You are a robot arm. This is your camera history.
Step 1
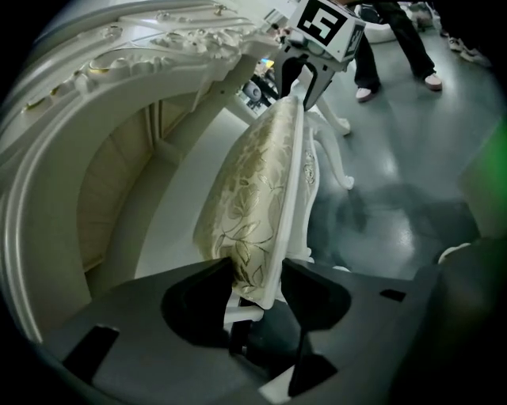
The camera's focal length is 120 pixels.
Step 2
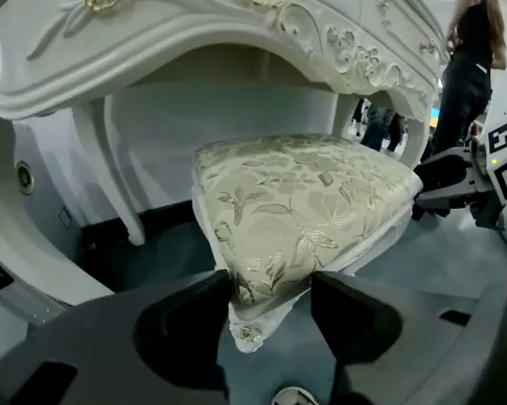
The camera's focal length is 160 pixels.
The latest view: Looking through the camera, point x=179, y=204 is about 626 mm away.
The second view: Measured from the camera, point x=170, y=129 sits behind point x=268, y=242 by 354 mm.
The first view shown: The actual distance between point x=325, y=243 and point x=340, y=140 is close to 542 mm.
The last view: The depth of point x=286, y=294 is 90 mm.
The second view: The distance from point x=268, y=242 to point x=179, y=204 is 616 mm.
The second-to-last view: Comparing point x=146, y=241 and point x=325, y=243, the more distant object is point x=325, y=243.
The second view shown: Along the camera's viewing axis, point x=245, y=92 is 460 mm out.
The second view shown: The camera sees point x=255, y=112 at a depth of 521 mm.
